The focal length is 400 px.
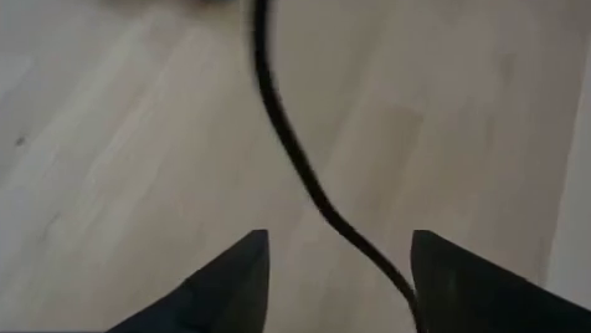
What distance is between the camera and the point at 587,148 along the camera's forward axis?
0.23 m

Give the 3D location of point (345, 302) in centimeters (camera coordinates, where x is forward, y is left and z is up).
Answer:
(20.1, -2.6, -6.9)

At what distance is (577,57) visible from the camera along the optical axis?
0.26 meters

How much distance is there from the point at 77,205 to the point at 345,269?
157 millimetres

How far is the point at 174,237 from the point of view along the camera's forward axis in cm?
22.0

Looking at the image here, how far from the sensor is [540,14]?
0.926 feet

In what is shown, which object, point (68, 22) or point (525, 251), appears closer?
point (525, 251)

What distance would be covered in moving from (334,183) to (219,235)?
71 millimetres

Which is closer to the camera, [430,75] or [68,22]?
[430,75]

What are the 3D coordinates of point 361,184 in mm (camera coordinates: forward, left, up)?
(230, -38, -10)

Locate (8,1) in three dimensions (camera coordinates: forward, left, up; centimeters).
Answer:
(31.0, 21.8, 12.5)

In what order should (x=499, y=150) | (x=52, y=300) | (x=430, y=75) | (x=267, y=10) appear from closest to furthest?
(x=52, y=300)
(x=499, y=150)
(x=430, y=75)
(x=267, y=10)

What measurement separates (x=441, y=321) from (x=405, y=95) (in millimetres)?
194

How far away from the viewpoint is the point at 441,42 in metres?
0.27

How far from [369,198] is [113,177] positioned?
0.15 meters

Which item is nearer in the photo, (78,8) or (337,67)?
(337,67)

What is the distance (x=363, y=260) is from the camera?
211 mm

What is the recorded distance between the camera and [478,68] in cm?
26.3

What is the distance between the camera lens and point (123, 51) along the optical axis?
0.28 m

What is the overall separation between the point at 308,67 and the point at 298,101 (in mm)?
28

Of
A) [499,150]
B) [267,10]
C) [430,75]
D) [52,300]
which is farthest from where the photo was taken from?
[267,10]

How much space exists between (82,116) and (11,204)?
6.6 cm

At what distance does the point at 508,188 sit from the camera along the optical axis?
225mm
